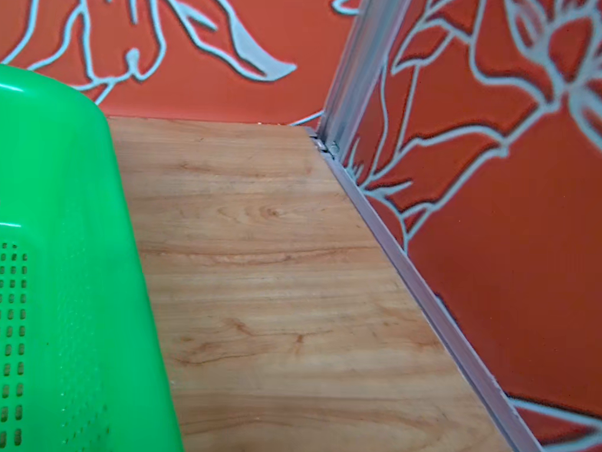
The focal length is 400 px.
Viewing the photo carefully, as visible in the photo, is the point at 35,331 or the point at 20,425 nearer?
the point at 20,425

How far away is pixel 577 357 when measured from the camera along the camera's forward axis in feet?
1.014

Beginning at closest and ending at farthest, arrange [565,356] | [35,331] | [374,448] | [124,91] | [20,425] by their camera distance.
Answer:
[20,425] → [35,331] → [374,448] → [565,356] → [124,91]

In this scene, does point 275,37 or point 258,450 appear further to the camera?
point 275,37

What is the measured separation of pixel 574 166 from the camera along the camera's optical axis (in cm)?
31.6

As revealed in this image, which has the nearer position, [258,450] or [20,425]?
[20,425]

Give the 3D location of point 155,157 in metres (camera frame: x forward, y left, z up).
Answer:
(0.378, 0.145, 0.064)

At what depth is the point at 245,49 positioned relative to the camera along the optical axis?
0.474 metres

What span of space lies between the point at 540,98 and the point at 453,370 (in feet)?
0.618

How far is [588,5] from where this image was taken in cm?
31.5

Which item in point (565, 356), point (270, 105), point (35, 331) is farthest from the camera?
point (270, 105)

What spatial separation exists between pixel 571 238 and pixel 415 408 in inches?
5.90

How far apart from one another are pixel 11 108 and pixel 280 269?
214 millimetres

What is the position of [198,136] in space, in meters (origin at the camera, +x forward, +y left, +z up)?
(0.428, 0.114, 0.091)

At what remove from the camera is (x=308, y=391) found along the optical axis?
0.243 meters

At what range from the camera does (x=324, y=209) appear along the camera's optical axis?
38.5 centimetres

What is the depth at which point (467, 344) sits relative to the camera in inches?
14.90

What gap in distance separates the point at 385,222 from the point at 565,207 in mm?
173

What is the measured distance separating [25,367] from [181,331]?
9.5 cm

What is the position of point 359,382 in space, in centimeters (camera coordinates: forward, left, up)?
(26.1, -3.4, -9.2)

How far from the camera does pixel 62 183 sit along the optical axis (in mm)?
230

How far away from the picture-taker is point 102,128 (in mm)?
221

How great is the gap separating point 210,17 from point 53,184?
282 mm
